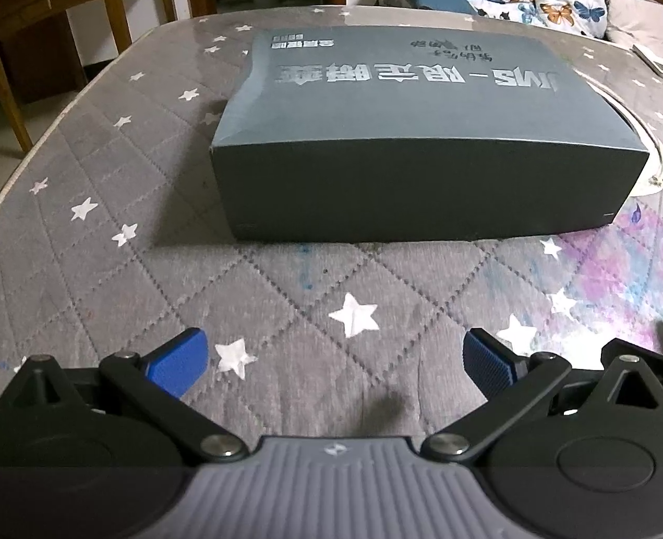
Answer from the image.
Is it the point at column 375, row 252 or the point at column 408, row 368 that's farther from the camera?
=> the point at column 375, row 252
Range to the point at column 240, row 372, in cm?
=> 18.4 centimeters
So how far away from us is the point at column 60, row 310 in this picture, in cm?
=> 20.3 centimeters
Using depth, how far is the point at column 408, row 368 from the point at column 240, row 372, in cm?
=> 8.2 centimeters
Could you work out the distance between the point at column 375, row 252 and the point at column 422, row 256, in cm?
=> 2.8 centimeters
